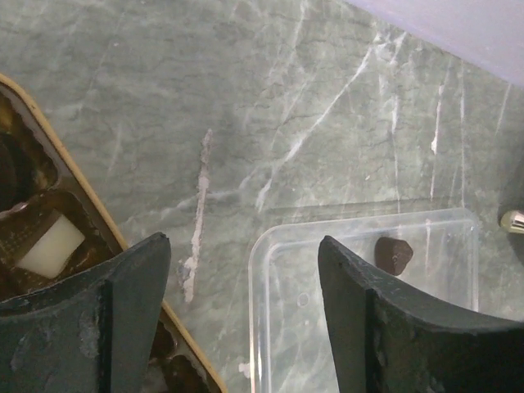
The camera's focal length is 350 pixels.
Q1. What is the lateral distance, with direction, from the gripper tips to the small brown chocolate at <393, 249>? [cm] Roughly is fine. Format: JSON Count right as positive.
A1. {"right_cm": 12}

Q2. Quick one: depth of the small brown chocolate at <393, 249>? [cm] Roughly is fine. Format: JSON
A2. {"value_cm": 28}

